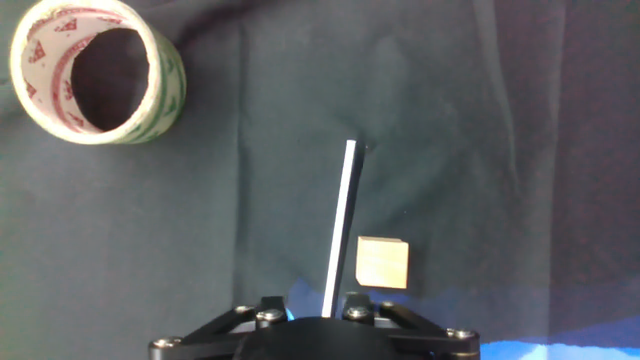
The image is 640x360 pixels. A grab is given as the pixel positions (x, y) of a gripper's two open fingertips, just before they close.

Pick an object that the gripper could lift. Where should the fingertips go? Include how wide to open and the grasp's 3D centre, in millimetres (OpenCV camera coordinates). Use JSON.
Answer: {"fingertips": [[341, 258], [417, 261]], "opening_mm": 53, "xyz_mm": [39, 59, 315]}

